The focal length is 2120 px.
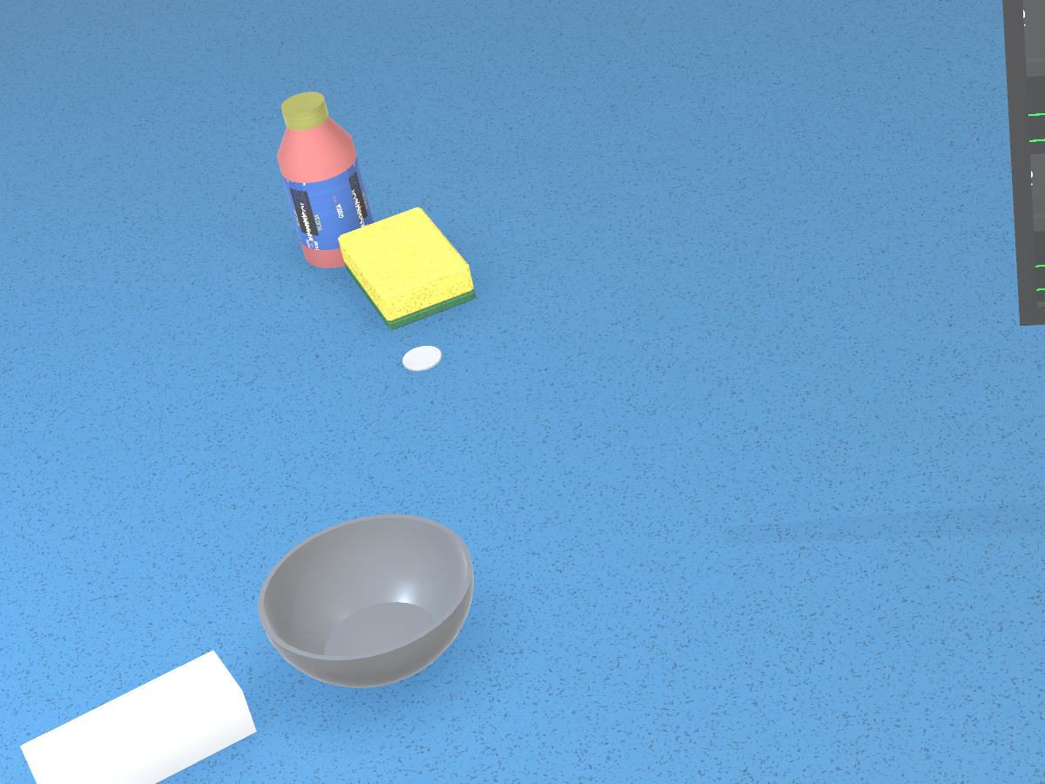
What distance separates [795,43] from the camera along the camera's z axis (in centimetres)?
163.2

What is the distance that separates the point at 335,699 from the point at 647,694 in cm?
16.7

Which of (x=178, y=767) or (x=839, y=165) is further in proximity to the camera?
(x=839, y=165)

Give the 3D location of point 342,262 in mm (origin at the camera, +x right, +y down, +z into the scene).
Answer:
(-126, -90, 1479)

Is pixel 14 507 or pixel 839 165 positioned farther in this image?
pixel 839 165

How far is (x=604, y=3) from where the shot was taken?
1750mm

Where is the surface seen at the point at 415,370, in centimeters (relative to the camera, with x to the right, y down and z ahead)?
(-6.8, -1.4, 135.7)

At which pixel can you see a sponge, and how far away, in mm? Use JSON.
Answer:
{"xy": [407, 267], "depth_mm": 1410}

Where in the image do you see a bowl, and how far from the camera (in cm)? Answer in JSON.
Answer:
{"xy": [368, 599], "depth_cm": 116.9}

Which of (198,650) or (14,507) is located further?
(14,507)

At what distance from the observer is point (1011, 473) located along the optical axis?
1.17 meters

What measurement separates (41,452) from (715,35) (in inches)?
25.19

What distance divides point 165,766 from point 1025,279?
0.50 metres

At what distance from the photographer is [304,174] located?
1.44 m

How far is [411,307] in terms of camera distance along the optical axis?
1.40 m

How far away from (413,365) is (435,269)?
0.254ft

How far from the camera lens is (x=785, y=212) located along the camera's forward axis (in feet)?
4.70

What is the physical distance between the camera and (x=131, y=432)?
1.36 m

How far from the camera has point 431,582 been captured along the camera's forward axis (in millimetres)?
1160
